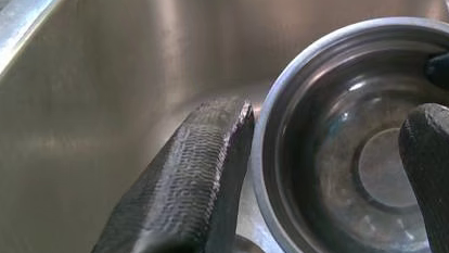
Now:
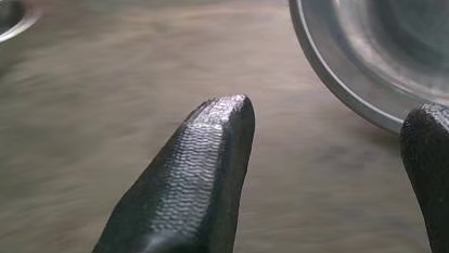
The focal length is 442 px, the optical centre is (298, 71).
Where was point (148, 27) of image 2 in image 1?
out of view
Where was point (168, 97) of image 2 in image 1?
out of view
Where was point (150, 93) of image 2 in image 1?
out of view
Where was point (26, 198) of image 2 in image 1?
out of view
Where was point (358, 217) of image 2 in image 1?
out of view
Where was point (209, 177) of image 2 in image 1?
on the gripper
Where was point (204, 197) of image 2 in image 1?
on the gripper
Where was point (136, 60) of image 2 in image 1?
out of view
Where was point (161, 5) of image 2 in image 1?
out of view
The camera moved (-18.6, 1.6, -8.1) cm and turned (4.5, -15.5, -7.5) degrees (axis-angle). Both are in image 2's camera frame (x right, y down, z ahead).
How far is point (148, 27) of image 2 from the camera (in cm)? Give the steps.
Match in image 1: out of view, so can't triangulate
Estimated depth ≈ 37.2 cm
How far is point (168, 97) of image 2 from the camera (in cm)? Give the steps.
Match in image 1: out of view, so can't triangulate
Estimated depth ≈ 25.1 cm
